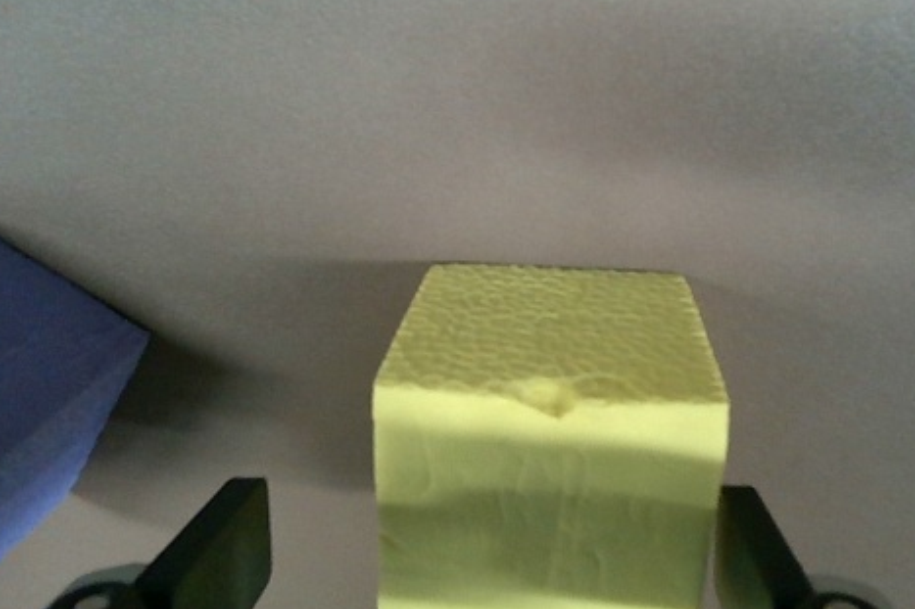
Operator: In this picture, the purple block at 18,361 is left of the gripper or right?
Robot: Left
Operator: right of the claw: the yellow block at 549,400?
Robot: Yep
